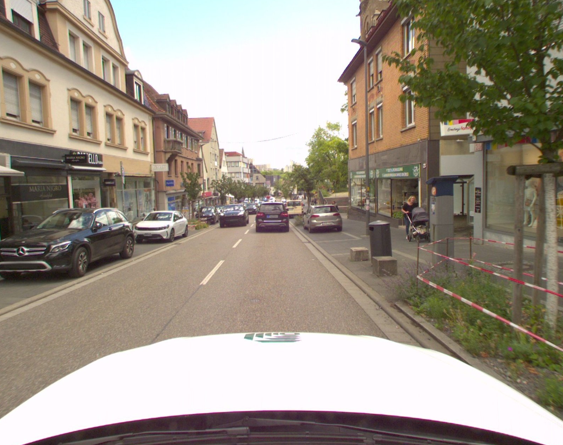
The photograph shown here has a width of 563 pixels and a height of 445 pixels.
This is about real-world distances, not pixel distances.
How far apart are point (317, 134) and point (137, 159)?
2052 inches

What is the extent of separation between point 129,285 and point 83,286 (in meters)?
1.17

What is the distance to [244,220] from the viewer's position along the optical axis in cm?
2564

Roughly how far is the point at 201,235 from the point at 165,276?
1213cm

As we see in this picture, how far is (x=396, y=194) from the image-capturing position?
2046 centimetres

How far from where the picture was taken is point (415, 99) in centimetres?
380

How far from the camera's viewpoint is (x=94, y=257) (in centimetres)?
886

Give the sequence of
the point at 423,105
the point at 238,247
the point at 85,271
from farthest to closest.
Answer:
the point at 238,247 → the point at 85,271 → the point at 423,105

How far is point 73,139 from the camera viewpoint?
1556cm

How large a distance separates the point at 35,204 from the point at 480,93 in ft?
58.4

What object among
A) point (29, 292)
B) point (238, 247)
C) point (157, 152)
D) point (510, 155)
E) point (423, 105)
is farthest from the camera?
point (157, 152)

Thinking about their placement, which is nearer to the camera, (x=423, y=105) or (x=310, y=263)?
(x=423, y=105)

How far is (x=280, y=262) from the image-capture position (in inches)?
366

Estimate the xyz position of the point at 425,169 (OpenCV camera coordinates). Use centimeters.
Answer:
(584, -217, 1414)

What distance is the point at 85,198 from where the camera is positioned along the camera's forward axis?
18014mm

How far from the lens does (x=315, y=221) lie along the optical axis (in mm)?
17746

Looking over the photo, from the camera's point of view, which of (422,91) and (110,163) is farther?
(110,163)

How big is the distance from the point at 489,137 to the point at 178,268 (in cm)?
743

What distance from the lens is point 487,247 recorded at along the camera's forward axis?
9.78 metres

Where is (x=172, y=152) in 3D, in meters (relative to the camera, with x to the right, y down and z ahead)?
(-9.74, -6.18, 29.69)

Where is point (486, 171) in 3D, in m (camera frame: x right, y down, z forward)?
(5.90, -1.47, 10.08)

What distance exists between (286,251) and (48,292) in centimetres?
680

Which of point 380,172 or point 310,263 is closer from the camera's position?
point 310,263
